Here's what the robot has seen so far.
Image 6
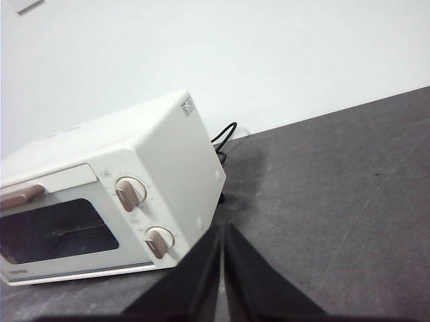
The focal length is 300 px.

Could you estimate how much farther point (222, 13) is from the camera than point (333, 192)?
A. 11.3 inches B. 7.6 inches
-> B. 7.6 inches
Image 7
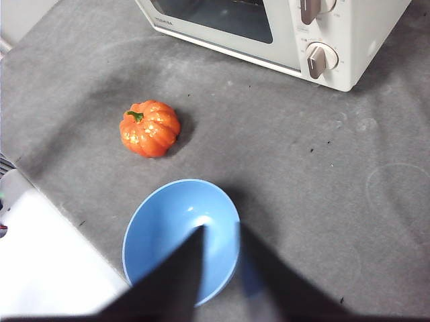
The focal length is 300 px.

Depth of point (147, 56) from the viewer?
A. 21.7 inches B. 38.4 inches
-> A. 21.7 inches
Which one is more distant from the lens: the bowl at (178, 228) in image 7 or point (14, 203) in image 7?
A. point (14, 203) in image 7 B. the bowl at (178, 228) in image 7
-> A. point (14, 203) in image 7
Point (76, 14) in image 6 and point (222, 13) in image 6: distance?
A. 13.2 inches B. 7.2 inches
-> A. 13.2 inches
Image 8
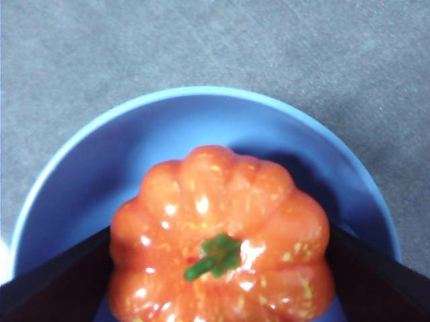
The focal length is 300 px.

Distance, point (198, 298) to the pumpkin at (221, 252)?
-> 0.7 inches
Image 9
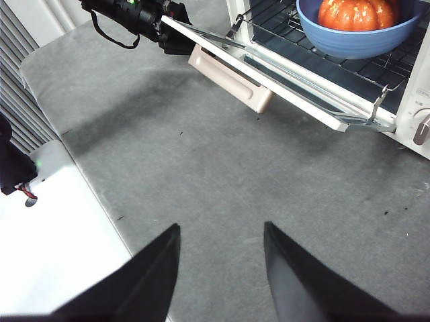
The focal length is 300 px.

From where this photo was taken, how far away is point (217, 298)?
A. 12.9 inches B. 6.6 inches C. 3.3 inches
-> A. 12.9 inches
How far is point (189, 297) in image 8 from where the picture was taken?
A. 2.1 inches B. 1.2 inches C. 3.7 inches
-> C. 3.7 inches
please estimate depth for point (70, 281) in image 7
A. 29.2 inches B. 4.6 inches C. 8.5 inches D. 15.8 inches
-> D. 15.8 inches
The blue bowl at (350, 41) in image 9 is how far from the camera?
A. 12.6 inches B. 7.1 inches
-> A. 12.6 inches
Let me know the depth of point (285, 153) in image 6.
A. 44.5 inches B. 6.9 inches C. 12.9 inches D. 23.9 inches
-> D. 23.9 inches
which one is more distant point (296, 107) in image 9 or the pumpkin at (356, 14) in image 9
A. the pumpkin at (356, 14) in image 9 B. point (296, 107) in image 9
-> B. point (296, 107) in image 9
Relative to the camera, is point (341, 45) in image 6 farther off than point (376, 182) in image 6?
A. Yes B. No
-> A. Yes
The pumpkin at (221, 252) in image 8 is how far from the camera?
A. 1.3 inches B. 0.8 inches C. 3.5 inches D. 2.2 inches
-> C. 3.5 inches
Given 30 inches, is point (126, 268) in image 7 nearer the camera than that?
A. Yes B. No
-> A. Yes
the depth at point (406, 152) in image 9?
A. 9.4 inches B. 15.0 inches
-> B. 15.0 inches
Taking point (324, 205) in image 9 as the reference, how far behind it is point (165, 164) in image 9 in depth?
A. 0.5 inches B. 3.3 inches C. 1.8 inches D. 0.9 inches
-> B. 3.3 inches
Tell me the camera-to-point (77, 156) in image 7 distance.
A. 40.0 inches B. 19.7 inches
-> B. 19.7 inches
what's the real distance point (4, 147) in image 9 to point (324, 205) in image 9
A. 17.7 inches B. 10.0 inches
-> A. 17.7 inches
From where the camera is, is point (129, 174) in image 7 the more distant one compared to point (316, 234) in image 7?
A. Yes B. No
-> A. Yes
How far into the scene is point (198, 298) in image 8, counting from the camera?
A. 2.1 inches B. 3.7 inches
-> B. 3.7 inches
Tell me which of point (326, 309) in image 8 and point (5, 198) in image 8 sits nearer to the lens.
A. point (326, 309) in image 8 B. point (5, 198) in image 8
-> A. point (326, 309) in image 8
